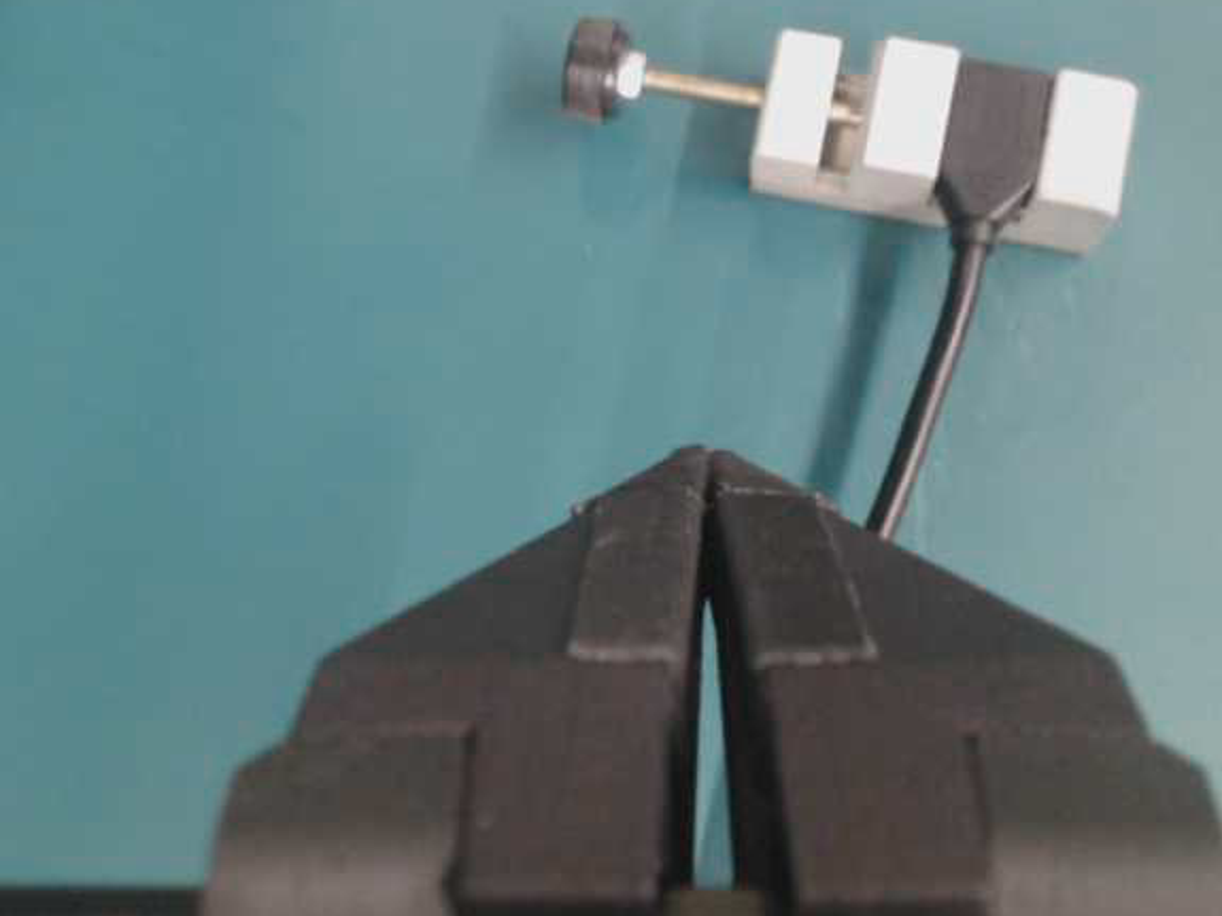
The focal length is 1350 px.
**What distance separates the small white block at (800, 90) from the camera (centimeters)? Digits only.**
24.3

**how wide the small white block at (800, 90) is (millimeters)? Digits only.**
12

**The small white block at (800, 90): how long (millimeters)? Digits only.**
29

